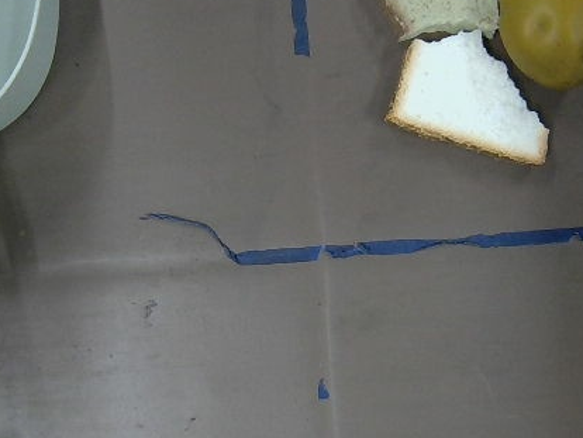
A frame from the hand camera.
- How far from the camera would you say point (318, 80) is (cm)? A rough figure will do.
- Around 45cm.
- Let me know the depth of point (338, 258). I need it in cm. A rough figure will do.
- 45cm, roughly.
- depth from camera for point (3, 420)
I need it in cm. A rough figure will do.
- Somewhere near 46cm.
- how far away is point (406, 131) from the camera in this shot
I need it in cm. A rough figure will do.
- About 45cm from the camera.
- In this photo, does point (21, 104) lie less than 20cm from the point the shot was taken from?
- No.
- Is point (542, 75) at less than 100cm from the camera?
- Yes.
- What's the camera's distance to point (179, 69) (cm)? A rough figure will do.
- Point (179, 69) sits about 45cm away.
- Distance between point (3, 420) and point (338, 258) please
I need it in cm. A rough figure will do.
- They're about 26cm apart.
